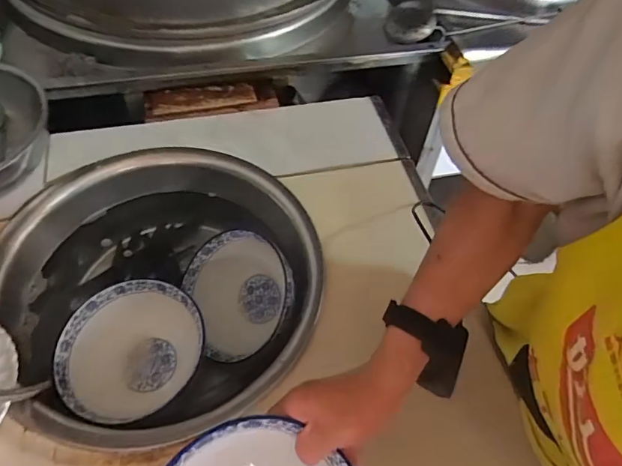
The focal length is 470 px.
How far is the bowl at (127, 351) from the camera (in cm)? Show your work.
Endpoints: (54, 351), (202, 351)
Actual size ≈ 21.3 cm
Size in the image = 202 − 54 = 148 px
Distance = focal length × actual size / size in the image = 470 × 21.3 / 148 = 67.6 cm
